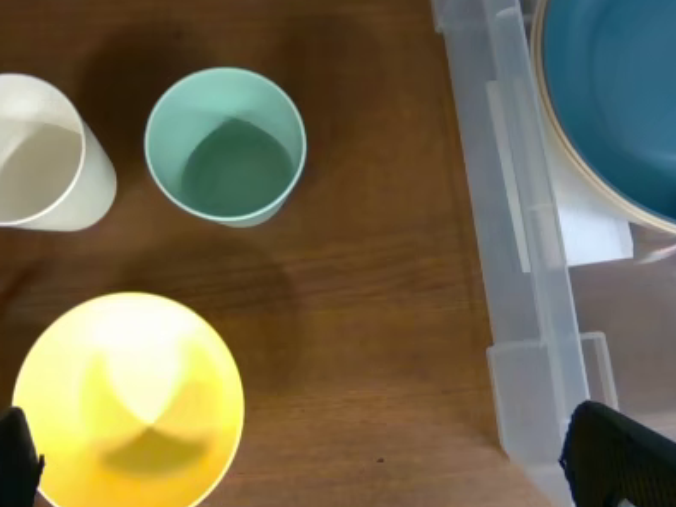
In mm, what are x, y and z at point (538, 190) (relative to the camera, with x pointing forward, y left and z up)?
(220, -78, 24)

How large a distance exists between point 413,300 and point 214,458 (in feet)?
0.484

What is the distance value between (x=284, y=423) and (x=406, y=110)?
0.210 metres

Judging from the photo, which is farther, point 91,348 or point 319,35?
point 319,35

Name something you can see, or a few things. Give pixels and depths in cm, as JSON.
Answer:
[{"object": "cream cup", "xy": [14, 153], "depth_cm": 31.3}, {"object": "glossy yellow bowl", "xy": [129, 410], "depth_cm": 32.5}, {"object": "mint cup", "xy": [226, 146], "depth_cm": 34.6}]

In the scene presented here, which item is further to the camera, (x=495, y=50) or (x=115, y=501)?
(x=115, y=501)

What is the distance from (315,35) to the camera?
36.3 centimetres

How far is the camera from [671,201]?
33.5cm

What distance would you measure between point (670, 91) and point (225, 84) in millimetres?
266

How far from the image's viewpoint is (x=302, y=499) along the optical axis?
328mm

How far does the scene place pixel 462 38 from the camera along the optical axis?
13.65 inches

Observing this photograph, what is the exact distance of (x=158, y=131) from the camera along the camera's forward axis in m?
0.272

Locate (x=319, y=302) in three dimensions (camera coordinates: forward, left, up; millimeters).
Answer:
(343, 12, -30)

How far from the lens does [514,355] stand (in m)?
0.314

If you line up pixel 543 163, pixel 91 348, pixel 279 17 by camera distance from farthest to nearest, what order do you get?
pixel 279 17 > pixel 91 348 > pixel 543 163

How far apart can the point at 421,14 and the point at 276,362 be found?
9.67 inches

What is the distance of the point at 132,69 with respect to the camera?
1.159 feet

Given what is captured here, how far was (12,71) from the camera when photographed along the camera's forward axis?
34.8cm
